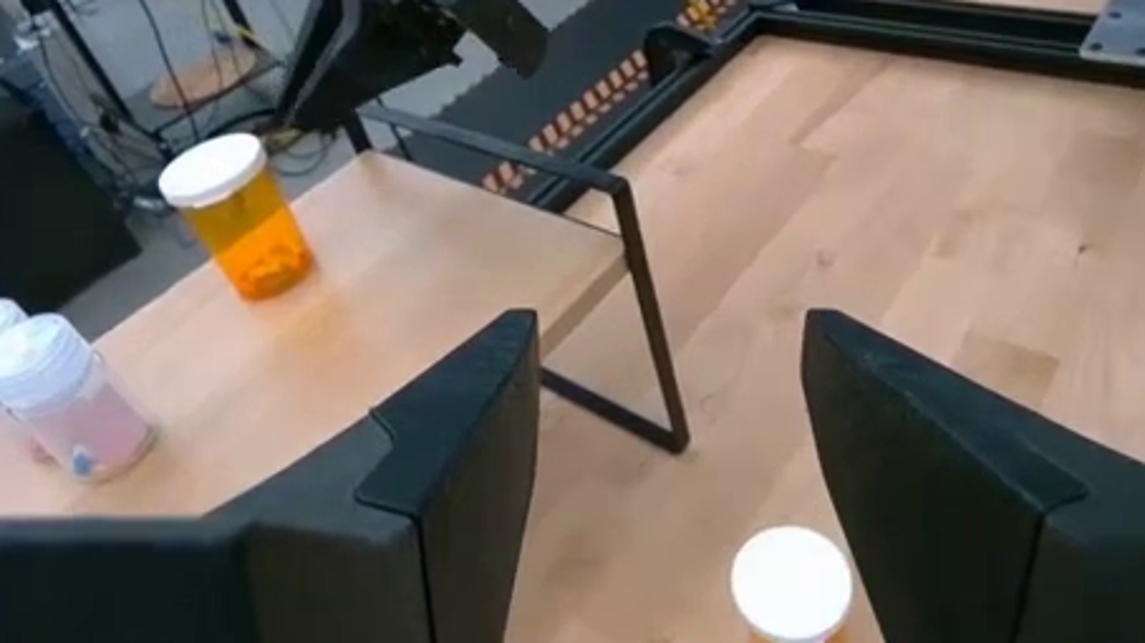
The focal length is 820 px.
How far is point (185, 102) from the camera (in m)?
2.675
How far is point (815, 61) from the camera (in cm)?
73.5
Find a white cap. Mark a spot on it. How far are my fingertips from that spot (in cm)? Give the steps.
Where the fingertips would meet: at (680, 350), depth: about 11.0 cm
White cap: at (220, 165), depth: about 35.0 cm
Forward = object depth - fingertip depth = 35.0 - 11.0 = 24.0 cm
Right of the fingertips: about -17.5 cm
Down from the fingertips: about -3.7 cm
Distance = sqrt(forward^2 + right^2 + down^2) = sqrt(24.0^2 + (-17.5)^2 + (-3.7)^2) = 29.9 cm
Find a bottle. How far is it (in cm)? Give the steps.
Position in the image: (46, 374)
Edges: (5, 331), (132, 465)
Span in the image = sqrt((132 - 5)^2 + (465 - 331)^2) = 185 px
True span: about 6.6 cm
Depth = focal length * true span / span in the image = 820 * 6.6 / 185 = 29.3 cm
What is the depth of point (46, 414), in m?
0.287
